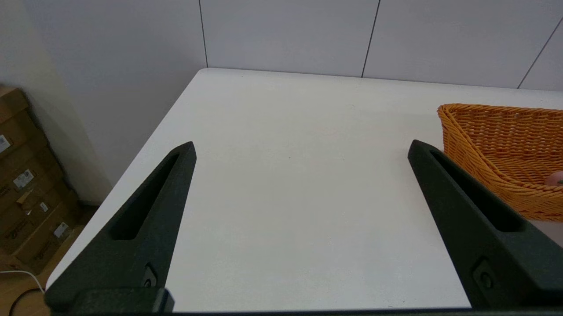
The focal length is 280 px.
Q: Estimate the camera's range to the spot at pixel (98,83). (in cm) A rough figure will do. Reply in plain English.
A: The range from the camera to the spot at pixel (98,83) is 73 centimeters.
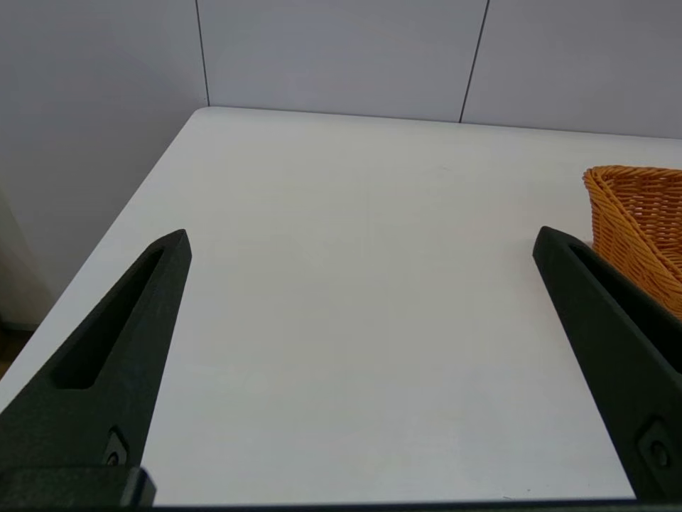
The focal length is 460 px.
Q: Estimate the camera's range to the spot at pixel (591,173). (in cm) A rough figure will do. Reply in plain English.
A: The range from the camera to the spot at pixel (591,173) is 44 centimeters.
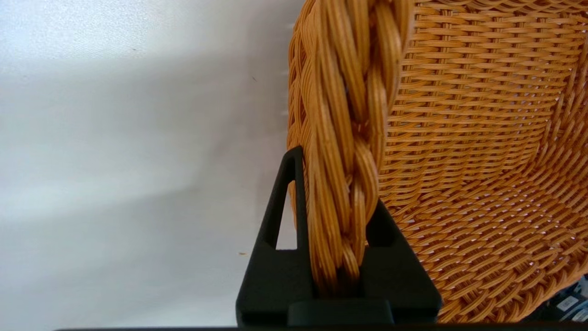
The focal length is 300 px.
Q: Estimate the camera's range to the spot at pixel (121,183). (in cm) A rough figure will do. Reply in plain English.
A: The range from the camera to the spot at pixel (121,183) is 12 centimeters.
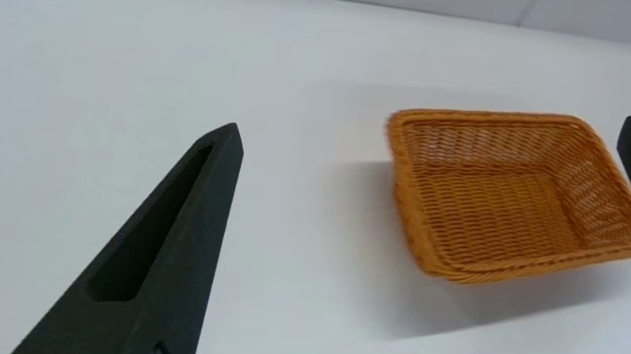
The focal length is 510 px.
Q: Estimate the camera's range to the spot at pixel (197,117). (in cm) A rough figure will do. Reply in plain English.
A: The range from the camera to the spot at pixel (197,117) is 56 centimeters.
